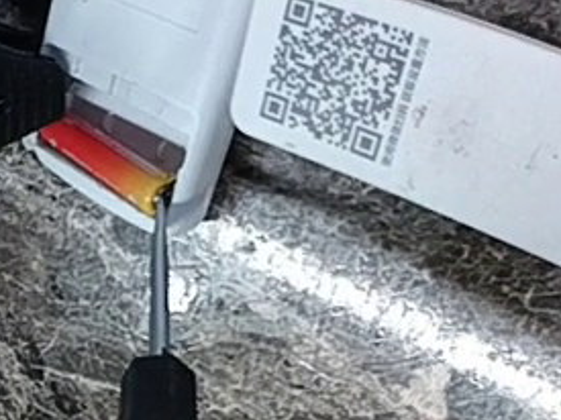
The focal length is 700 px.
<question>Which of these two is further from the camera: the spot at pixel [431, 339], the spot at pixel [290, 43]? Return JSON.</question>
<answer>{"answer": "spot at pixel [431, 339]"}</answer>
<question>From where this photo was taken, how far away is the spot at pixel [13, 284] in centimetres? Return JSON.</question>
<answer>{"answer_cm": 20.4}</answer>
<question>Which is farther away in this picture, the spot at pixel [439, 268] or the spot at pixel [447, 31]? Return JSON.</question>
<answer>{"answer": "spot at pixel [439, 268]"}</answer>
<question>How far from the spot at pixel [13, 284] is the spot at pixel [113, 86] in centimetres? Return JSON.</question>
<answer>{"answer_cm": 8.4}</answer>
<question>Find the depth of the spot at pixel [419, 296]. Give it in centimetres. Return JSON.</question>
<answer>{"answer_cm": 15.4}</answer>
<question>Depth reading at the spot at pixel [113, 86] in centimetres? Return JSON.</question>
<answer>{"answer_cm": 15.6}</answer>
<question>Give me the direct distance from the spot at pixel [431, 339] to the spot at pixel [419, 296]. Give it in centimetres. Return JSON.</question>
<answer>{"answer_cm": 1.0}</answer>
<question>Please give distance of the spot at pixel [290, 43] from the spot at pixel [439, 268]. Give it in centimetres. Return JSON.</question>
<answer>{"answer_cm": 5.8}</answer>
